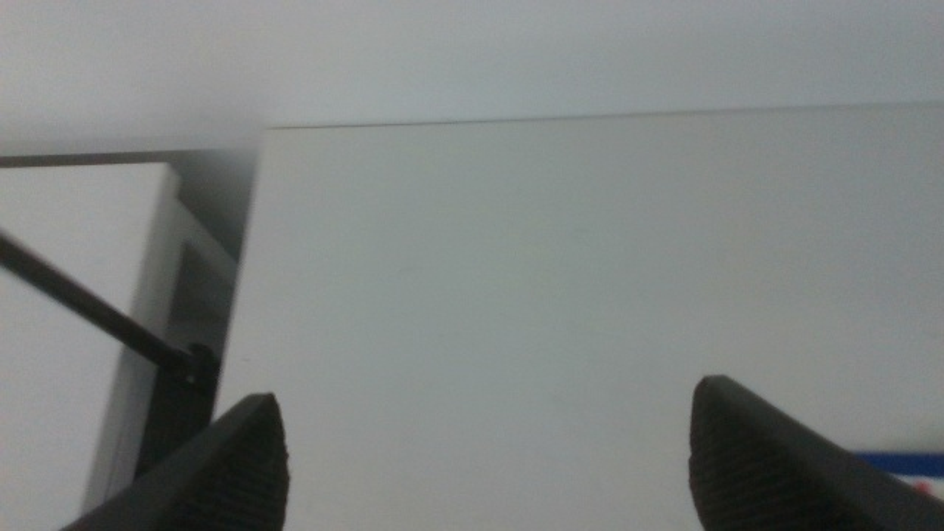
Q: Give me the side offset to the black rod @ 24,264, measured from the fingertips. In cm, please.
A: left: 27.2cm
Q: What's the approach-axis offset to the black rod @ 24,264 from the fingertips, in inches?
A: ~10.9in
